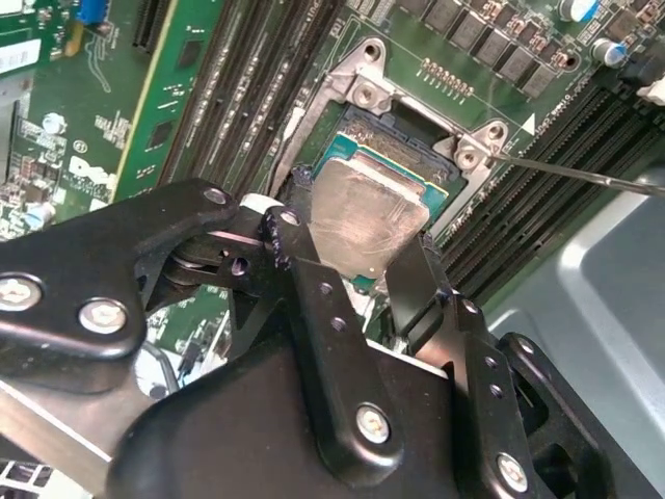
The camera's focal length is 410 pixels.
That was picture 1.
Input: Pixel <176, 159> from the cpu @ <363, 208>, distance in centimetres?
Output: 7.8cm
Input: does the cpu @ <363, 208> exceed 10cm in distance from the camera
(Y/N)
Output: Y
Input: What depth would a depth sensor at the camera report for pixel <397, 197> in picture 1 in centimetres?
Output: 14.0cm
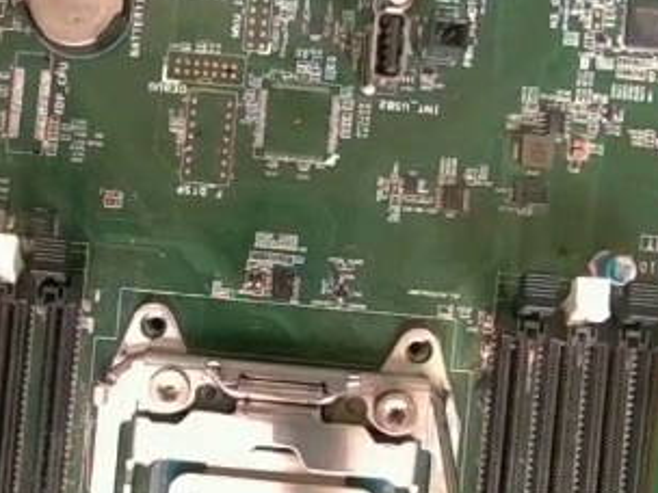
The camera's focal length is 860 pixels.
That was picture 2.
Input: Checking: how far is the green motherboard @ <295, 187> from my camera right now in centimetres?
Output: 18.2cm
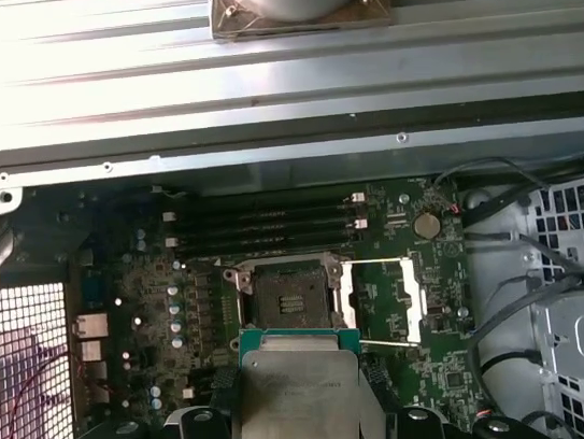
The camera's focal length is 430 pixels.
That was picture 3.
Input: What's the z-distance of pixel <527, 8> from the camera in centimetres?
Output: 38.4cm
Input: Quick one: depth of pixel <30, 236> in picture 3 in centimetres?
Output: 22.8cm
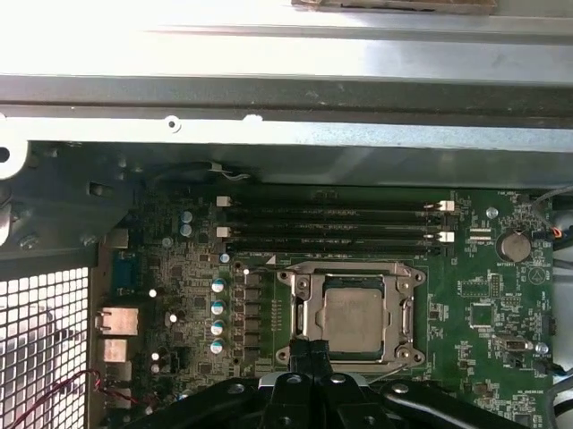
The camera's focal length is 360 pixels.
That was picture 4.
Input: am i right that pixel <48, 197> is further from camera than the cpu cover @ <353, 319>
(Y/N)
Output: N
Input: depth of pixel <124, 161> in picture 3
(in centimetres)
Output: 19.7cm
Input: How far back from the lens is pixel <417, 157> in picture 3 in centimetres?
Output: 28.5cm
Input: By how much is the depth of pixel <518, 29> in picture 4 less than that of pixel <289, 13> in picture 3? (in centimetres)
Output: 8.7cm
